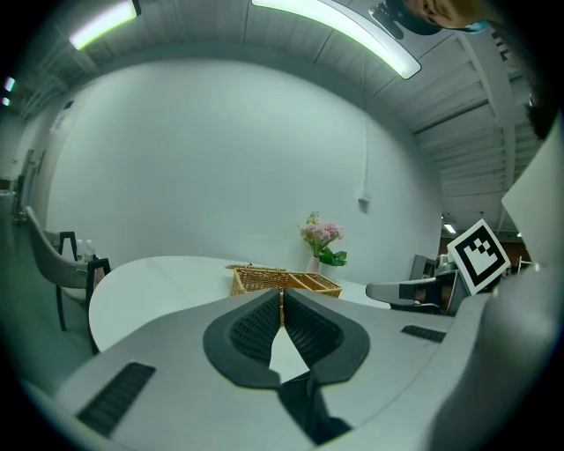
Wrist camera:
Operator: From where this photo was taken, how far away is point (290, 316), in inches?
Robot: 3.7 inches or so.
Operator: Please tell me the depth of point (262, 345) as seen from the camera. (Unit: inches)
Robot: Around 2.9 inches.
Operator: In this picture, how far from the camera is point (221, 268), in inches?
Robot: It's about 20.8 inches away.
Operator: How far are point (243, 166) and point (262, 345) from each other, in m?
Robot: I get 0.780 meters.
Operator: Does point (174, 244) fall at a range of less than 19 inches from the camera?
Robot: No.
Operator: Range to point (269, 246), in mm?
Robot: It's about 749 millimeters away.
